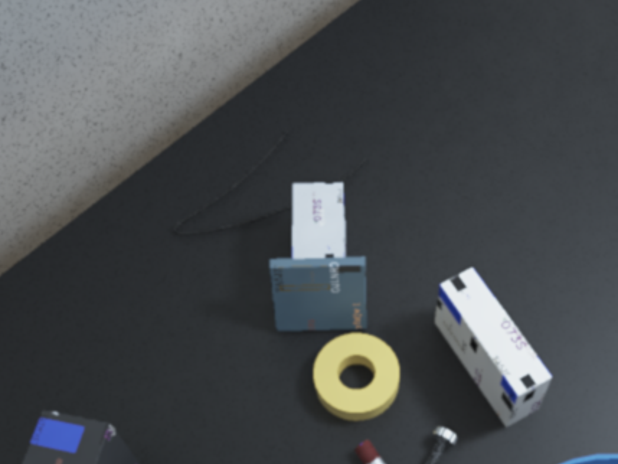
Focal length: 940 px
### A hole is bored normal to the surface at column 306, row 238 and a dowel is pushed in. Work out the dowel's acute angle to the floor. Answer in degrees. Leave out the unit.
90

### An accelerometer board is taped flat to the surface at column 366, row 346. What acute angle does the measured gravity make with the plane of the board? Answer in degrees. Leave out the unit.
90

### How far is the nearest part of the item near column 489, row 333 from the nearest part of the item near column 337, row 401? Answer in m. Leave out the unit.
0.051

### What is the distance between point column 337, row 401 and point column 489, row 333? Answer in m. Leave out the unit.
0.135

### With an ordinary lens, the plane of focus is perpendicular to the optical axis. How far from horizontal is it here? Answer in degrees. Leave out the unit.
32

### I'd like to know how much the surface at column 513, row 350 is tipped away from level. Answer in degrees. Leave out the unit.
0

